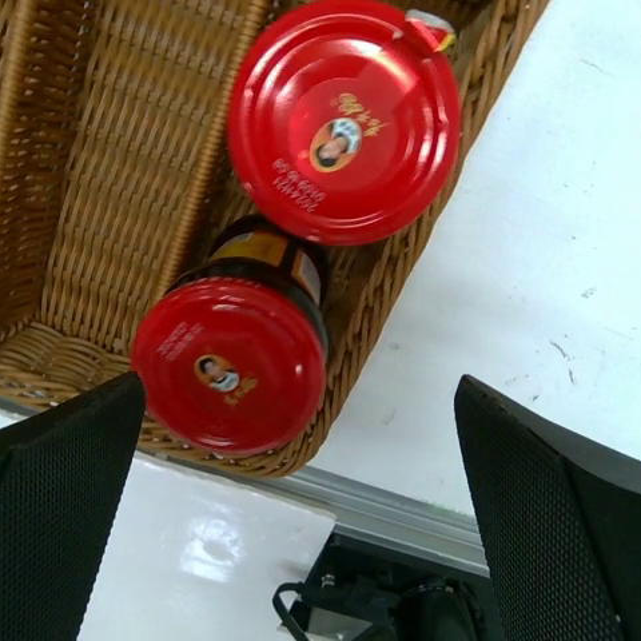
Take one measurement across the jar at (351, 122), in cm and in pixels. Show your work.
True size ≈ 6.4 cm
Opposite edges: (229, 122), (460, 122)
Size in the image = 460 − 229 = 231 px
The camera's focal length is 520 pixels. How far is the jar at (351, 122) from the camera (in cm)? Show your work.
Distance from the camera = focal length × true size / size in the image = 520 × 6.4 / 231 = 14.4 cm
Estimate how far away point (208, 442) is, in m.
0.186
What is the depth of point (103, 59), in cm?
26.1
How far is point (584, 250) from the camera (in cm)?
30.0
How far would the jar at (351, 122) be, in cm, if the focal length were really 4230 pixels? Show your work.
Distance from the camera = focal length × true size / size in the image = 4230 × 6.4 / 231 = 117.2 cm
